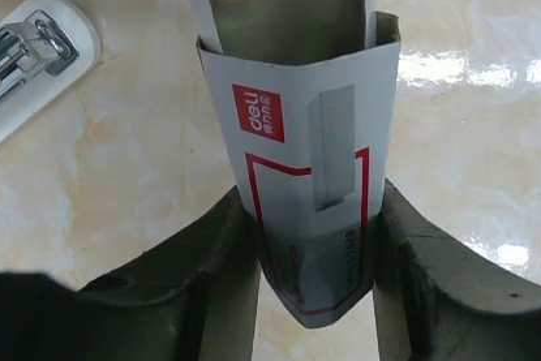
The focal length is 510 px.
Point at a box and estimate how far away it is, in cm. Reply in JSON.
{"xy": [297, 51], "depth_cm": 8.9}
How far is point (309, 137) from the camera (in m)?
0.090
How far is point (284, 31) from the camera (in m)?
0.088
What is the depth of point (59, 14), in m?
0.167
